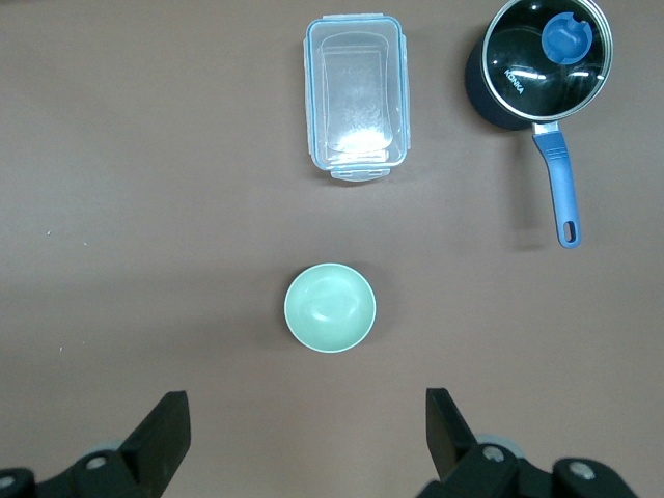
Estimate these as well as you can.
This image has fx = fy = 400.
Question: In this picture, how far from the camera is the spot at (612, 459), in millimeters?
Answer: Approximately 662 millimetres.

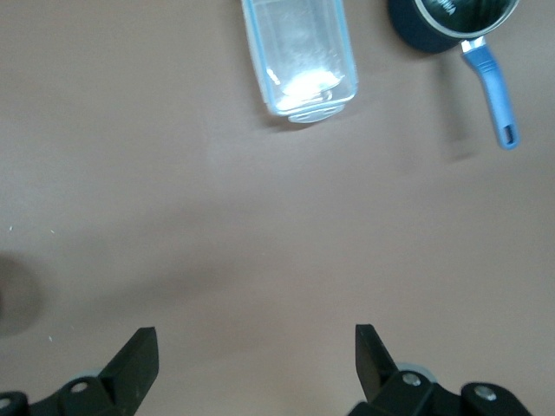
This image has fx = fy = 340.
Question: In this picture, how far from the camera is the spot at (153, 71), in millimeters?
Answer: Approximately 508 millimetres.

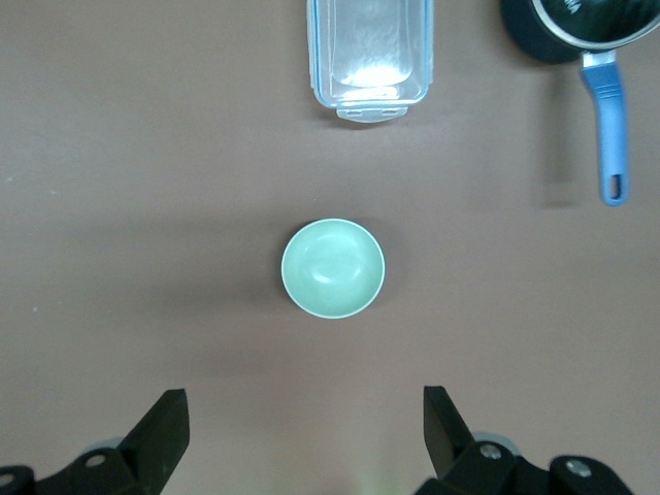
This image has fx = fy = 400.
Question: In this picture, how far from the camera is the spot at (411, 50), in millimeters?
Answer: Approximately 447 millimetres.

